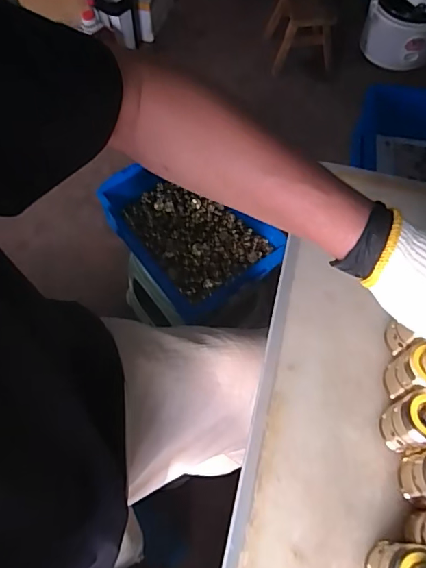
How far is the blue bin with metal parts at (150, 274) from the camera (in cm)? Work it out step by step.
Endpoints: (117, 236), (286, 236)
Real size ≈ 35.0 cm
Size in the image = 286 - 117 = 169 px
Focal length ≈ 470 px
Depth = focal length × real size / size in the image = 470 × 35.0 / 169 = 97.3 cm
